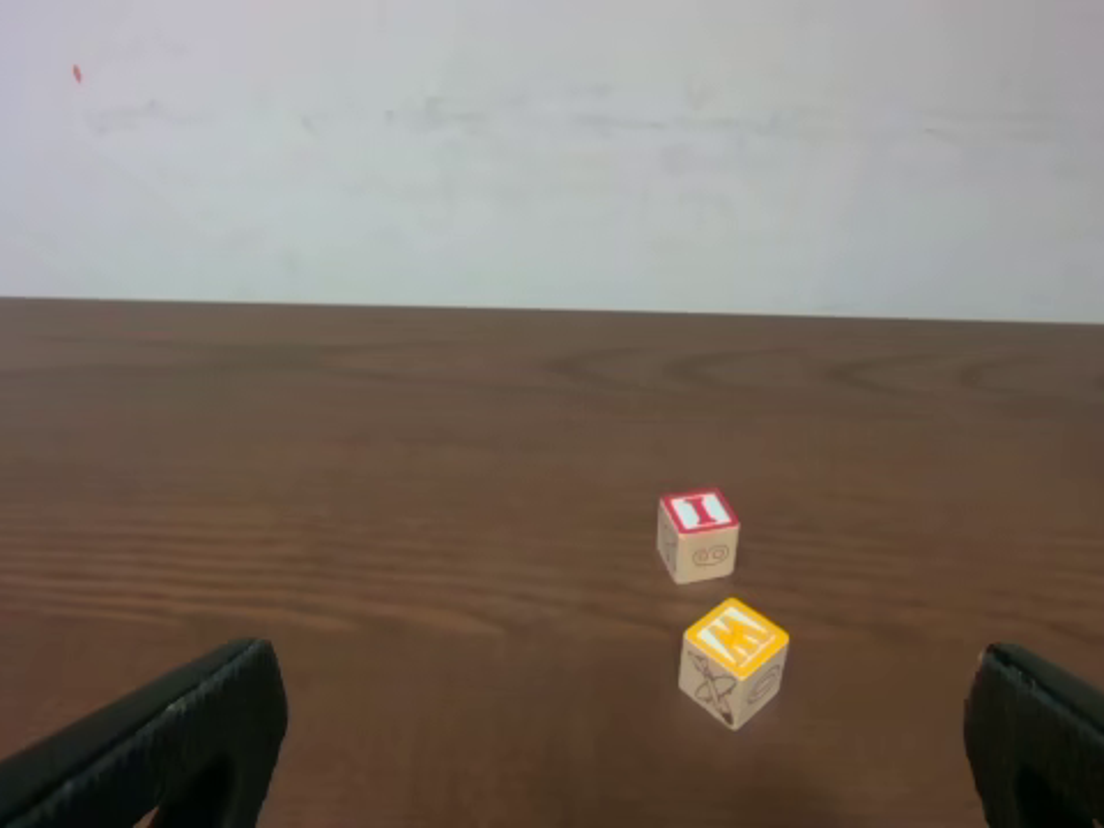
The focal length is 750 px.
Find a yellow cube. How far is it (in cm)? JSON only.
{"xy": [734, 647], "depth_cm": 27.6}
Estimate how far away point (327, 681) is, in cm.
29.7
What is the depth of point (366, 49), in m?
0.56
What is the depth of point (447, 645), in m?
0.32
